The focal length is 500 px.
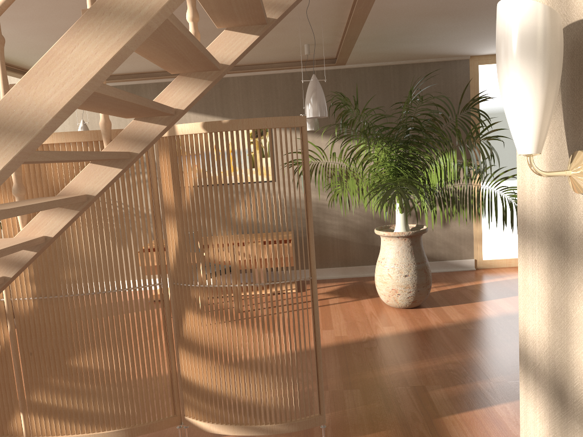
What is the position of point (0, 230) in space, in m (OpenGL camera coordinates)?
(-1.39, -0.06, -2.41)

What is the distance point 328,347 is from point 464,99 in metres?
3.36

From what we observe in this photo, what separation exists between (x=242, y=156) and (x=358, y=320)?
2397 millimetres

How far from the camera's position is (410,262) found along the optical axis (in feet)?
14.6

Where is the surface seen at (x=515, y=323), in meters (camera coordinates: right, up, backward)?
(1.80, -0.84, -4.05)

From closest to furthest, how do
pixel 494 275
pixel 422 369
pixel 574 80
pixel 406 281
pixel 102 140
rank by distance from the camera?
pixel 574 80, pixel 102 140, pixel 422 369, pixel 406 281, pixel 494 275

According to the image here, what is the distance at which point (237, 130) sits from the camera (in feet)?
7.57

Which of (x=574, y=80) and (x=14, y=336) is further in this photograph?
(x=14, y=336)

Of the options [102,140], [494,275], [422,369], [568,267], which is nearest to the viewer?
[568,267]

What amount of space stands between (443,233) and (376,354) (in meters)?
2.60

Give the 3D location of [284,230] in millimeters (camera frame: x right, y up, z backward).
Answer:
(-83, -135, -5857)

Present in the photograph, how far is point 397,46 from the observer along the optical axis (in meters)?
4.73

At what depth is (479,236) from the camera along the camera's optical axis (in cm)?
581

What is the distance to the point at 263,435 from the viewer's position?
250 centimetres

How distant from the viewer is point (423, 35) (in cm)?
434

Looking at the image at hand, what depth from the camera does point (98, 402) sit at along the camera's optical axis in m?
2.52

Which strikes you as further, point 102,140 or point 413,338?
point 413,338

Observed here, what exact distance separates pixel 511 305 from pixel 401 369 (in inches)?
66.0

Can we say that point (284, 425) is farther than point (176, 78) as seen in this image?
Yes

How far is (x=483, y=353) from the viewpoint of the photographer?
352 cm

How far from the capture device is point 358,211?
229 inches

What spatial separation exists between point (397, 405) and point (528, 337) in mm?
1837

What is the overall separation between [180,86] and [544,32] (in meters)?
1.58
